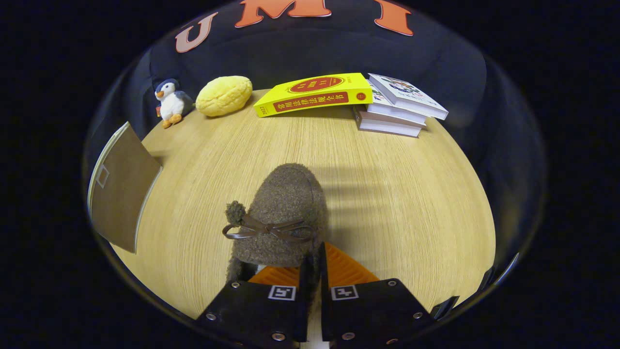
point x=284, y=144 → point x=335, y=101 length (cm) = 15
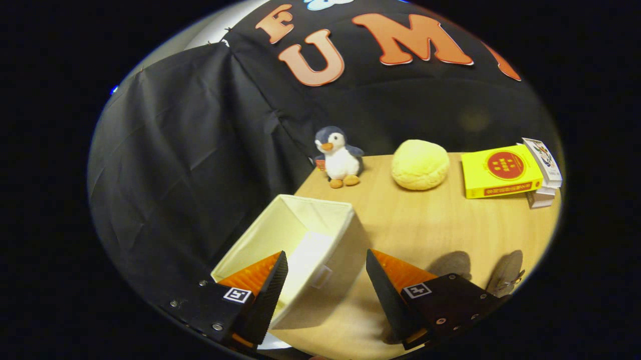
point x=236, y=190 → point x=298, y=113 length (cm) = 62
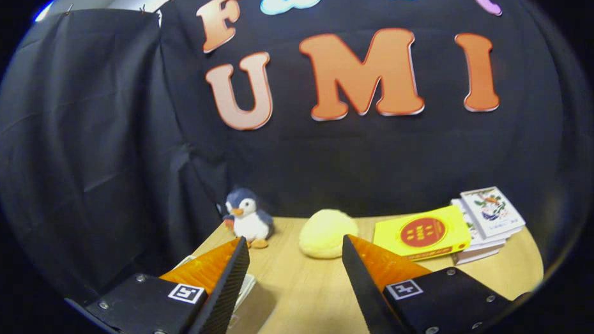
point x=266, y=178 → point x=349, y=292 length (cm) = 64
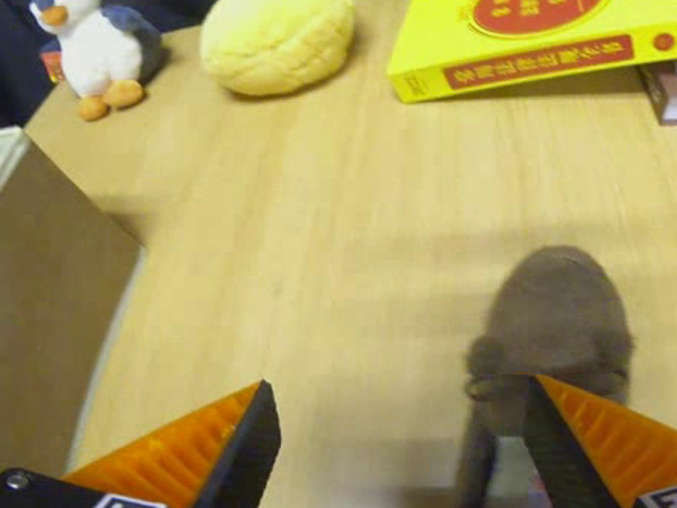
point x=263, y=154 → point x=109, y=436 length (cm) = 32
